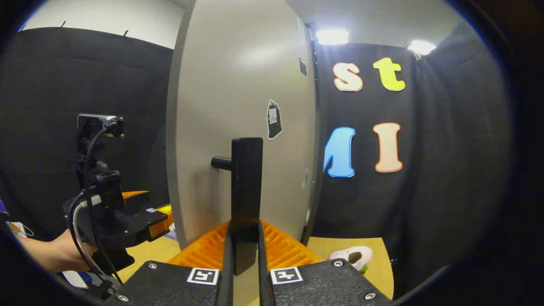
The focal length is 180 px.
<question>In the actual world, the spot at pixel (328, 78) is how far from the spot at pixel (98, 93) (cm)? Reply in plain English.</question>
<answer>Around 137.3cm, point to point.</answer>
<question>Where along the depth axis is the spot at pixel (358, 141), counting from the camera (cm)? Reply in plain English.</question>
<answer>The spot at pixel (358, 141) sits about 82.7cm away.</answer>
<question>Compare the depth of the spot at pixel (382, 185) and the spot at pixel (345, 249); which is closer to the camera? Reply in plain English.</question>
<answer>The spot at pixel (345, 249) is closer to the camera.</answer>
<question>Kindly provide the distance between the spot at pixel (382, 185) and the spot at pixel (360, 69). Measure in cm. Reply in plain English.</question>
<answer>Around 71.5cm, point to point.</answer>
<question>Find the distance between the spot at pixel (345, 237) and the camera. Measure in cm. Reply in plain English.</question>
<answer>Looks like 81.4cm.</answer>
